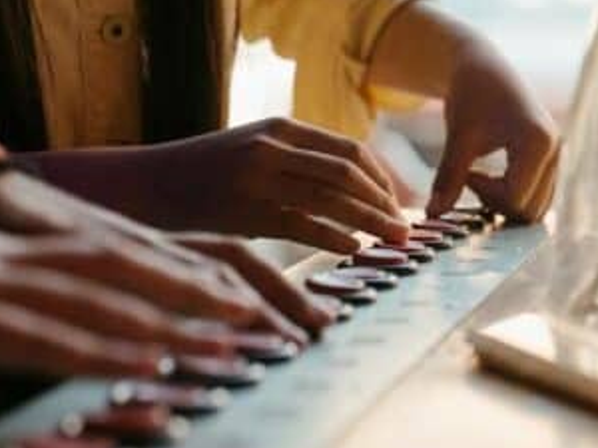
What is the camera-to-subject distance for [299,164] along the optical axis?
3.00 ft

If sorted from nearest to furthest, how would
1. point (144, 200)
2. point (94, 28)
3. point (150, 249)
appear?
1. point (150, 249)
2. point (144, 200)
3. point (94, 28)

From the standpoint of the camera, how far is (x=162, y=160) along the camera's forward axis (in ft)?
3.01

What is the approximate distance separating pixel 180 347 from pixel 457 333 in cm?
19

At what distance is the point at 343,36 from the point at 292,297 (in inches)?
26.8

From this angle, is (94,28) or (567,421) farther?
(94,28)

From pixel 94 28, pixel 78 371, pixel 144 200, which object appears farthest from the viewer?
pixel 94 28

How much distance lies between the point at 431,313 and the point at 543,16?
178 centimetres

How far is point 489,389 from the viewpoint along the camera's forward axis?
1.94 feet

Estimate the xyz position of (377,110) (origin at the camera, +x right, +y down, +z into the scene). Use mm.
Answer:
(60, -87, 1317)

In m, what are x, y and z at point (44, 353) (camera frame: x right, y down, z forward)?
(-0.07, 0.03, 0.47)

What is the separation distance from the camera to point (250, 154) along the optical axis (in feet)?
3.00

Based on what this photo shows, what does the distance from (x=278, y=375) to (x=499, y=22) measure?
1.87 meters

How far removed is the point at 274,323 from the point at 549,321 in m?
0.14

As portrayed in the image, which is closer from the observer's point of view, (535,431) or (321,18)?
(535,431)

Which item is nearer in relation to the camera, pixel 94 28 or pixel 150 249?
pixel 150 249

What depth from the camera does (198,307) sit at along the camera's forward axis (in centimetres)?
56

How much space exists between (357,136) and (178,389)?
2.59 feet

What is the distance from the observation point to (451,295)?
29.5 inches

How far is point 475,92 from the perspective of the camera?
3.63 feet

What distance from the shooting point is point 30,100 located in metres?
1.02

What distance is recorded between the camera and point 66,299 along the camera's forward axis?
19.1 inches

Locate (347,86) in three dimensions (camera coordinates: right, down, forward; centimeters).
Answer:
(4, -10, 130)
